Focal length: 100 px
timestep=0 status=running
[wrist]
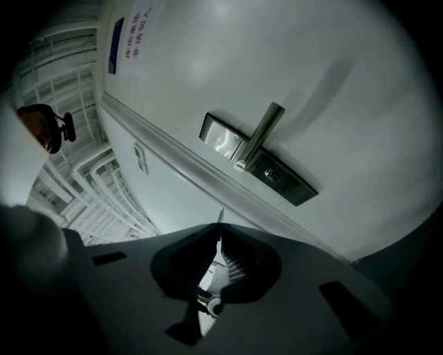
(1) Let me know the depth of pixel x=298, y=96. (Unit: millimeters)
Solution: 124 mm
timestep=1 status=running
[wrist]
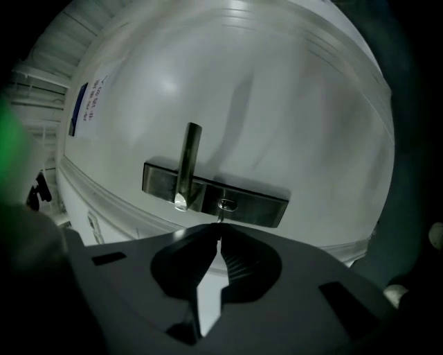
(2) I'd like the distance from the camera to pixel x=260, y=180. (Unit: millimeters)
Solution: 200 mm
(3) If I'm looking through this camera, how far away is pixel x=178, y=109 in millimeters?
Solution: 185 mm
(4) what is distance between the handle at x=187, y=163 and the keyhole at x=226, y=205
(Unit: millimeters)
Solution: 113 mm
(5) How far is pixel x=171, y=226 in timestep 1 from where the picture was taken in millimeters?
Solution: 231 mm
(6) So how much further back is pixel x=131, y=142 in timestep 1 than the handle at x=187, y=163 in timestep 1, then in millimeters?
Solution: 66 mm
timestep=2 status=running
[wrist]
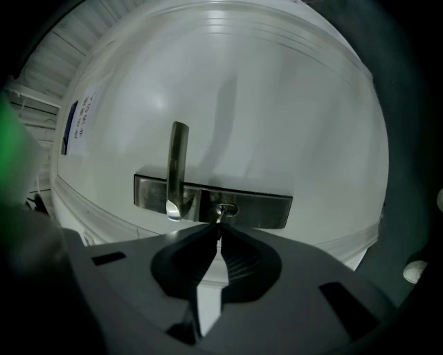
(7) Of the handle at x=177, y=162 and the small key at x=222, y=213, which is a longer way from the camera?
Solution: the small key
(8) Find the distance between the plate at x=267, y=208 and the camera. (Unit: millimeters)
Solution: 181 mm
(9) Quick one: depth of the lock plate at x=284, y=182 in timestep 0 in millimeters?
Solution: 223 mm
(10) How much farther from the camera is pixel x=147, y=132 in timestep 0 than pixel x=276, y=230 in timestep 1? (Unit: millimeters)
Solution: 120 mm
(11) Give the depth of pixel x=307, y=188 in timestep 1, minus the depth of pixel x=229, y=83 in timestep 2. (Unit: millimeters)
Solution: 28 mm
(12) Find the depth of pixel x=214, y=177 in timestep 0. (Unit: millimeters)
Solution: 323 mm
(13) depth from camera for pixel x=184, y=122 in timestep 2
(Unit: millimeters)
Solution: 178 mm
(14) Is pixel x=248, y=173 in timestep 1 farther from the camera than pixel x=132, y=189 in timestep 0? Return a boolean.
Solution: false
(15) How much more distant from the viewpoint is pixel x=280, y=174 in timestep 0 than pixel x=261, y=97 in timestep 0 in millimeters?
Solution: 62 mm
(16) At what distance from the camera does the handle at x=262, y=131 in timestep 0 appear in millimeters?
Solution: 133 mm
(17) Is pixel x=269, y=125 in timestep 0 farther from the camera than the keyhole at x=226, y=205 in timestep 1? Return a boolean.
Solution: false
